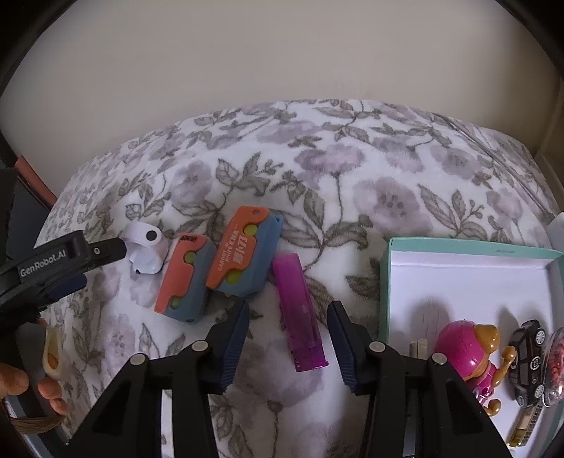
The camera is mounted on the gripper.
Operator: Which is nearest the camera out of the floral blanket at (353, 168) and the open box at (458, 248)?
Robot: The open box.
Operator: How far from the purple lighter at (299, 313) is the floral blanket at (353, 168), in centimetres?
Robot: 14.3 centimetres.
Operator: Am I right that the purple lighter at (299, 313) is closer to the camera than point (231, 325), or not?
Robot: No.
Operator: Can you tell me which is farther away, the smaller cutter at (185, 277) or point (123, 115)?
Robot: Point (123, 115).
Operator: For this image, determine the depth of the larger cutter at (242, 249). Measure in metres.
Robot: 0.149 metres.
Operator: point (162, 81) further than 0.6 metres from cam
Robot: No.
